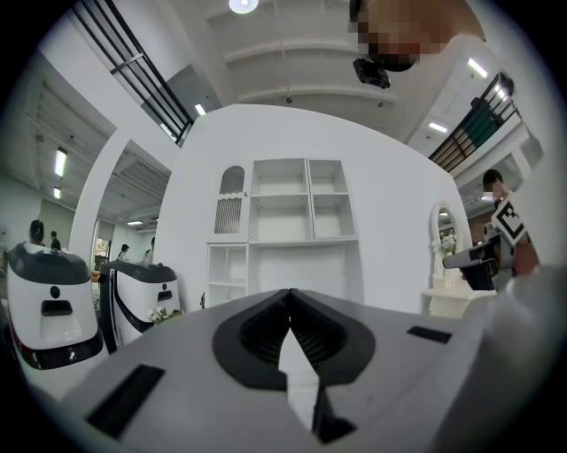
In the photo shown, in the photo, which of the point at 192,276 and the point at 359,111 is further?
the point at 359,111

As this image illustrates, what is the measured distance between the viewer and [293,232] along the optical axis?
105.4 centimetres

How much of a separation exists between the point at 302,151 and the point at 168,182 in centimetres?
181.9

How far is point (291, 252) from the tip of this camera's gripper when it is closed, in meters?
0.958

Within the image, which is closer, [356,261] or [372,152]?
[356,261]

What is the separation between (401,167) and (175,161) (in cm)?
300.3

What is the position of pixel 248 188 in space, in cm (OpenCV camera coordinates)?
(-26.2, -25.6, 88.2)

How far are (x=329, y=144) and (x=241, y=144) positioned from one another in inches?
40.24

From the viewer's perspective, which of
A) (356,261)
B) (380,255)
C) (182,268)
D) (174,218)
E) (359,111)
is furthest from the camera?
(359,111)

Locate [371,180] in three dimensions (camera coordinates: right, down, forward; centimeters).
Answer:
(83.3, -43.5, 115.0)

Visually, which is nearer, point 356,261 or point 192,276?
point 356,261

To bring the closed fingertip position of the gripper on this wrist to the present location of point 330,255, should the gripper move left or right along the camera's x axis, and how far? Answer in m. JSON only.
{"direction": "right", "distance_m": 0.344}

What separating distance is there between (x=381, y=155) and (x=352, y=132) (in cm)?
45.5

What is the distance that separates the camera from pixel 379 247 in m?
0.995

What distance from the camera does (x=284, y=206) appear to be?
1.058 meters

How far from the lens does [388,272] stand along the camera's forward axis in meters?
0.932

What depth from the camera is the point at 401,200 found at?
107.3 centimetres

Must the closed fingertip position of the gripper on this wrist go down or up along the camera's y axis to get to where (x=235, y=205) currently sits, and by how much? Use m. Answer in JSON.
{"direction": "up", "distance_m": 0.184}

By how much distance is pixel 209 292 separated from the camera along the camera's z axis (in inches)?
28.63

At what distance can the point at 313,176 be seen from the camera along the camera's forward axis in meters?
1.158

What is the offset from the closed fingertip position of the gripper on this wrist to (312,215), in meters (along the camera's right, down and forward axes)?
(0.154, -0.115, 0.722)

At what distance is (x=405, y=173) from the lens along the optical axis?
1.143 m

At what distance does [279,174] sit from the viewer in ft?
3.742

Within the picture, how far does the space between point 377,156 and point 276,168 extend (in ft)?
3.770

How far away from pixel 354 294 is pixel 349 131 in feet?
5.724

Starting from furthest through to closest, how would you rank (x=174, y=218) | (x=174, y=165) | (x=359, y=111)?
(x=359, y=111) → (x=174, y=165) → (x=174, y=218)

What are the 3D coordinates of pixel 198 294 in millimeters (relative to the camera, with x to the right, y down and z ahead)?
(-827, 647, 1032)
